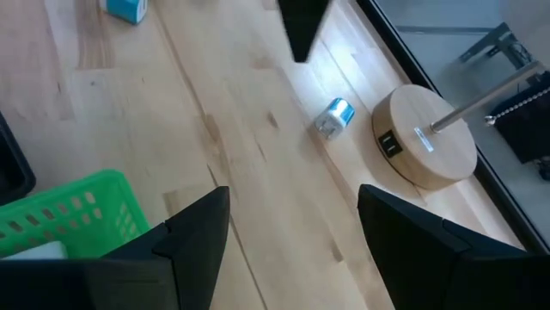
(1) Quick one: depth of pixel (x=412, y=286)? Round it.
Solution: Estimated at 3 in.
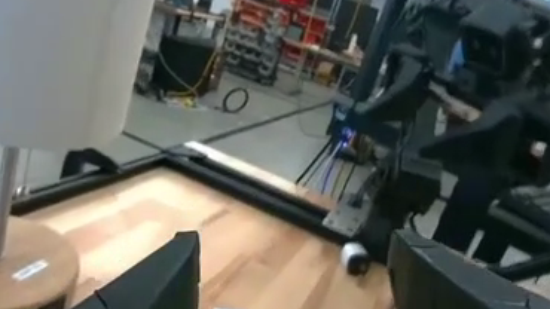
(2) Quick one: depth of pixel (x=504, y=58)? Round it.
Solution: Estimated at 16 in.
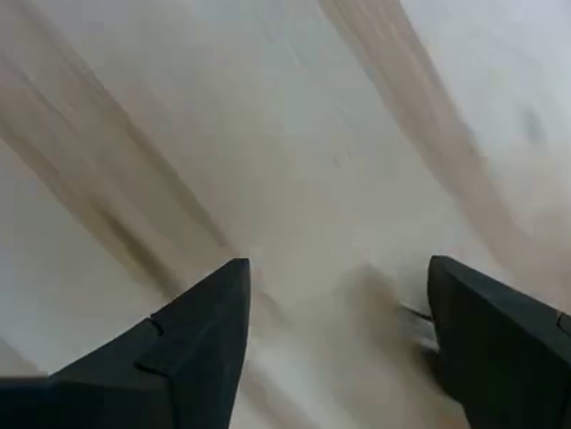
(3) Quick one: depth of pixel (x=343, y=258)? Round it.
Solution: Estimated at 5 in.
